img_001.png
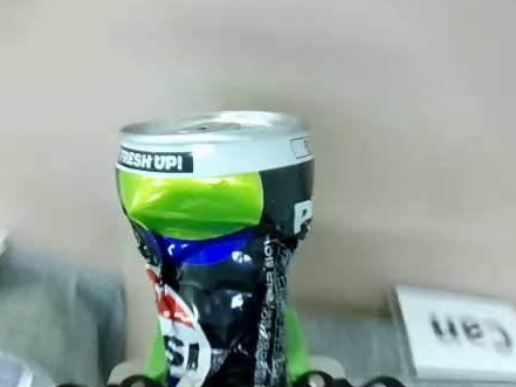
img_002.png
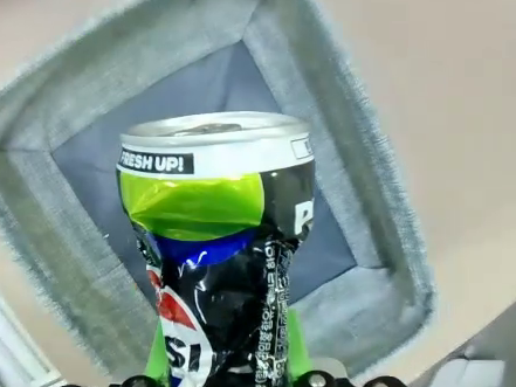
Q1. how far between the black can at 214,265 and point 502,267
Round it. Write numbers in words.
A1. forty-one centimetres

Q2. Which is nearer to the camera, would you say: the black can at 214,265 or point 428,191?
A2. the black can at 214,265

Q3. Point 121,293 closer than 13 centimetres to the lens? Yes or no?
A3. no

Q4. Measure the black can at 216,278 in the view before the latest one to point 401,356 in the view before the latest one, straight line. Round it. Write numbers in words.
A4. eighteen centimetres

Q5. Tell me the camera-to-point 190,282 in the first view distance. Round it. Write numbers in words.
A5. ten centimetres

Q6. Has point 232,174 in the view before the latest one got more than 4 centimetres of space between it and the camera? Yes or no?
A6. yes

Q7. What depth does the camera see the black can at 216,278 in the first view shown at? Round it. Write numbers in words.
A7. ten centimetres

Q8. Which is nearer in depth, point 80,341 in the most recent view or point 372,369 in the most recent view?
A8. point 80,341 in the most recent view

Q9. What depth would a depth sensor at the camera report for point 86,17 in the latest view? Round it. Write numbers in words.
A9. twenty-seven centimetres

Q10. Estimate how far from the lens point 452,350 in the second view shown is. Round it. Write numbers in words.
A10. forty centimetres

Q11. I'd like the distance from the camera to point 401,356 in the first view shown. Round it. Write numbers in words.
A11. twenty-three centimetres

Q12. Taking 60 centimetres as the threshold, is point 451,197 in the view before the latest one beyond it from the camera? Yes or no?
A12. no

